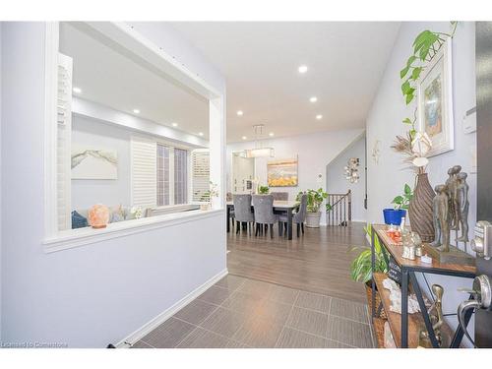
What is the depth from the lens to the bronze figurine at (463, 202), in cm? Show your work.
Edges: (462, 171), (464, 242)
Actual size across the line of sight ≈ 26.6 cm
Apparent size = √((464 - 462)² + (242 - 171)²) = 71 px
Focal length ≈ 200 px
Depth = focal length · actual size / apparent size = 200 · 26.6 / 71 = 74.9 cm
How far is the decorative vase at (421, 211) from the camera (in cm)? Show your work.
Edges: (423, 172), (423, 242)
Actual size across the line of sight ≈ 34.0 cm
Apparent size = 242 - 172 = 70 px
Depth = focal length · actual size / apparent size = 200 · 34.0 / 70 = 97.1 cm
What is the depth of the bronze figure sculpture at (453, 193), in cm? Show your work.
Edges: (453, 166), (451, 229)
Actual size across the line of sight ≈ 25.2 cm
Apparent size = √((453 - 451)² + (229 - 166)²) = 63 px
Depth = focal length · actual size / apparent size = 200 · 25.2 / 63 = 80.0 cm
